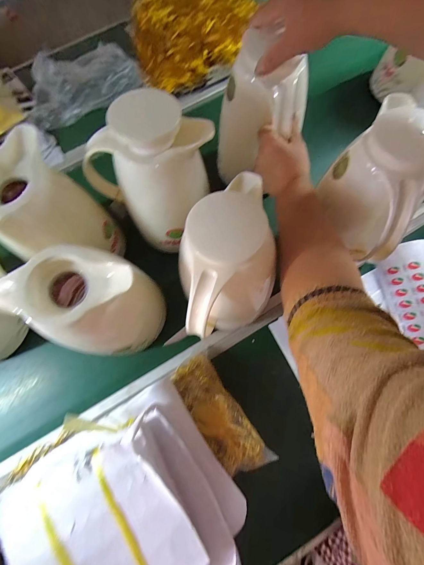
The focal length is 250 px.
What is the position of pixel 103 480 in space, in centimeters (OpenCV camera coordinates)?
(-14.1, 25.7, 33.0)

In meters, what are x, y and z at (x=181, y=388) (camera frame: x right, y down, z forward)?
(-0.048, 0.169, 0.405)

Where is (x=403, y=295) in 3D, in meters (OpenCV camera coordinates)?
(0.356, 0.024, 0.472)

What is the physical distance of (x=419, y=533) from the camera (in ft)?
0.354

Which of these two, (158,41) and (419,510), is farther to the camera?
(158,41)

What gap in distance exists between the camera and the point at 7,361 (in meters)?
0.501

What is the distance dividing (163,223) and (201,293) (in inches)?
7.51

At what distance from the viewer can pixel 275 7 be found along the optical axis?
0.986 feet

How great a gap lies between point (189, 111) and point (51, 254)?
579 millimetres

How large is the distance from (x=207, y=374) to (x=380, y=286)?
0.374 m

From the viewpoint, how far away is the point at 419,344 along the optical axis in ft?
1.478

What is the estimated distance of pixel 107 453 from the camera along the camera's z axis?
32.9 cm

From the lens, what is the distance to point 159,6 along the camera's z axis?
0.645 metres

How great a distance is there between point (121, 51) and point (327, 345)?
2.713 feet

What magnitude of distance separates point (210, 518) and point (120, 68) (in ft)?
3.119

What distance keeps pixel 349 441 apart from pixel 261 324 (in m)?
0.327

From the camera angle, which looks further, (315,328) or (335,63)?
(335,63)

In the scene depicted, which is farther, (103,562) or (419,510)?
(103,562)

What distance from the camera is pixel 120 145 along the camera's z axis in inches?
12.60

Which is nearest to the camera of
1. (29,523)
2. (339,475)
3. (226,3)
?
(339,475)

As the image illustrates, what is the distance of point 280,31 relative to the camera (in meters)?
0.333

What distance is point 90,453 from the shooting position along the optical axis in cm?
34.7

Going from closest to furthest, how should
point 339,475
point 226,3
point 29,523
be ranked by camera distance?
point 339,475 → point 29,523 → point 226,3
